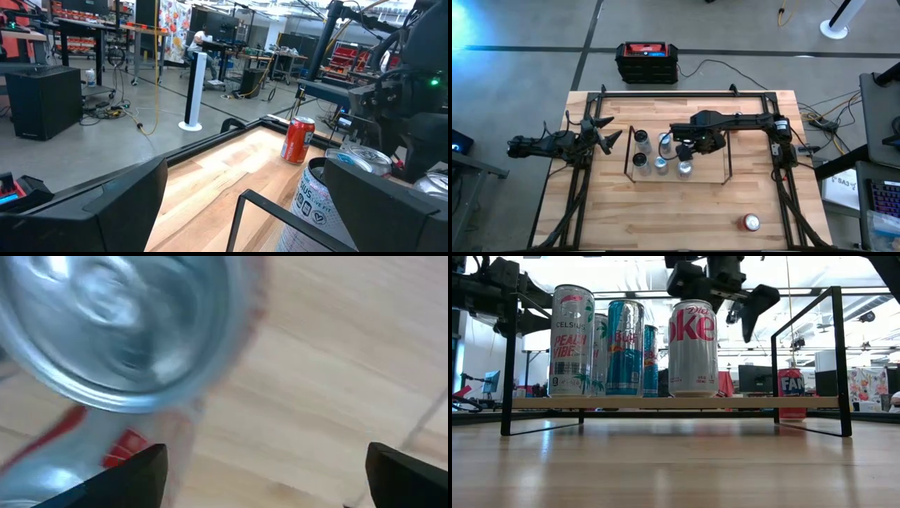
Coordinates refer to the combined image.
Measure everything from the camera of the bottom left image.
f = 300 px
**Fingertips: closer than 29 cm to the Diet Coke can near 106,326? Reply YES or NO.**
YES.

